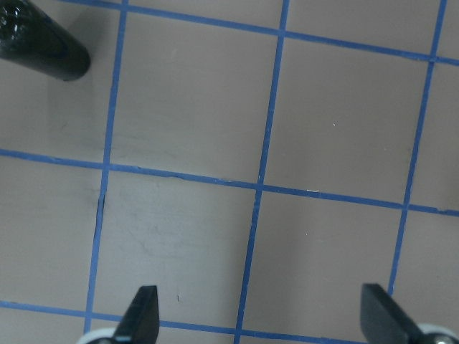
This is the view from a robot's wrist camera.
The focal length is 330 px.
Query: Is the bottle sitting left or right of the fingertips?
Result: left
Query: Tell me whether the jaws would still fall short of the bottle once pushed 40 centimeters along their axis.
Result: no
